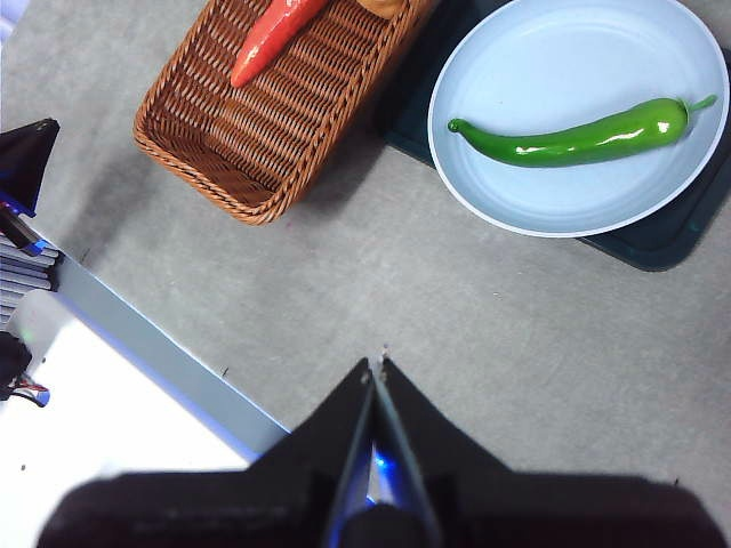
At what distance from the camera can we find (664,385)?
1.086 ft

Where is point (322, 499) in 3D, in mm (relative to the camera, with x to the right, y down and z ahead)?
(-7, 29, 66)

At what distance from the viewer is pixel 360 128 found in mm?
453

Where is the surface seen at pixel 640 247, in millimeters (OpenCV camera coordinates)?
(179, -17, 349)

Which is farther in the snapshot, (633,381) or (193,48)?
(193,48)

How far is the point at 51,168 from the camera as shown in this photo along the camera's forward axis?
1.940 ft

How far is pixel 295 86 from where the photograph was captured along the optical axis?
1.567 ft

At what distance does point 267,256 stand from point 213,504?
41.8cm

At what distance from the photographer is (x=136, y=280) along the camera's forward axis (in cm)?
51.1

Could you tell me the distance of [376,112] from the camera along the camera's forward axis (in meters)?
0.45

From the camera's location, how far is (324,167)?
459mm

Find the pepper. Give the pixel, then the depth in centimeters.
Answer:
[577,136], 35.0 centimeters

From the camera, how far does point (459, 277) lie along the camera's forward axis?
39.5 cm

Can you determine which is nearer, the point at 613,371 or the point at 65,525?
the point at 65,525

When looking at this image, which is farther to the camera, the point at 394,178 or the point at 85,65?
the point at 85,65

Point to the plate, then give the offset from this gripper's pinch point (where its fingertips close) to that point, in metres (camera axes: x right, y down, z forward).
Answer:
(514, 69), offset (0.110, -0.185, 0.271)

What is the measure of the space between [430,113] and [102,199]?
0.37m

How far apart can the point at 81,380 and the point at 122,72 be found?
340 millimetres

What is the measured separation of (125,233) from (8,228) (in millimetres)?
106
